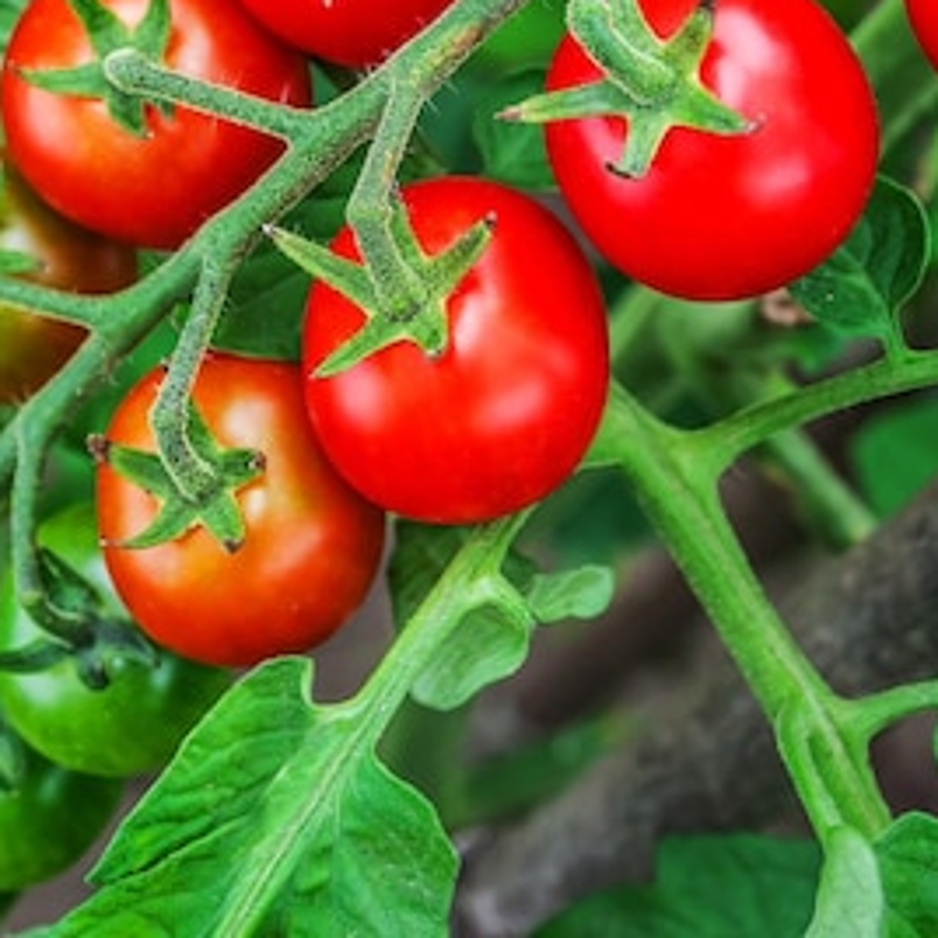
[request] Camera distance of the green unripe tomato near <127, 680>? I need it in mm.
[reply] Close to 294 mm.
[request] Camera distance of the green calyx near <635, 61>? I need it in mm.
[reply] Close to 241 mm.
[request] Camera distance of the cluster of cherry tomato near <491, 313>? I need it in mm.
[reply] Close to 264 mm.
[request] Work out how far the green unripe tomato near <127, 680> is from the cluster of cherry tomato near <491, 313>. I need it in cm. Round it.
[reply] ~6 cm
